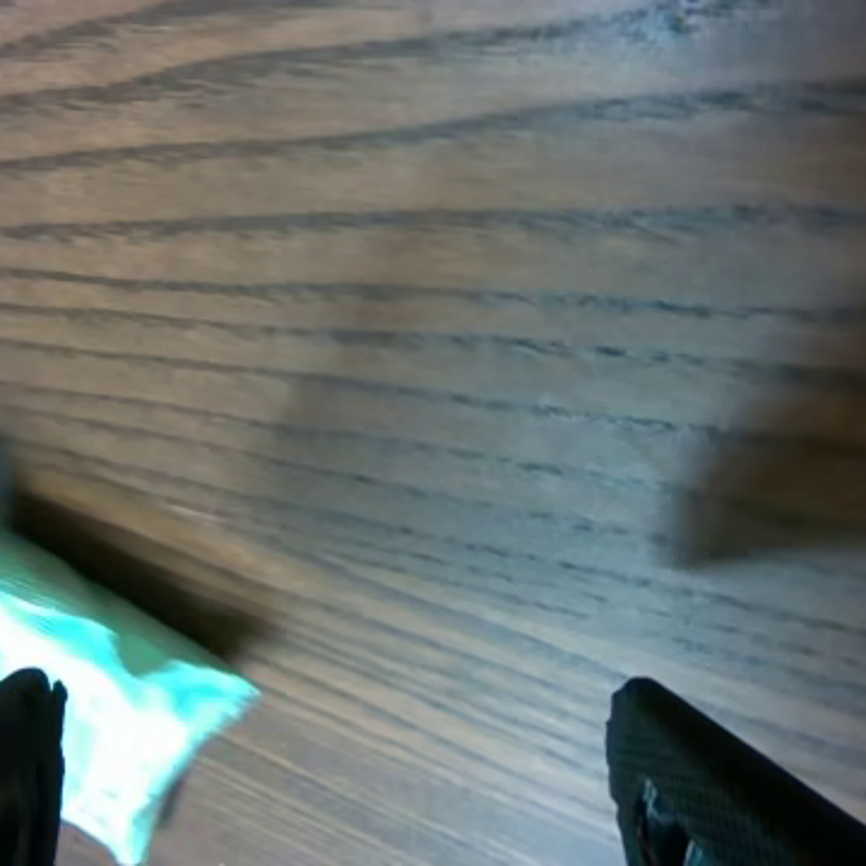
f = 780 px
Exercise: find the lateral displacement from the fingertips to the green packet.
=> 2.7 in to the left
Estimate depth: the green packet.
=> Roughly 6.0 in
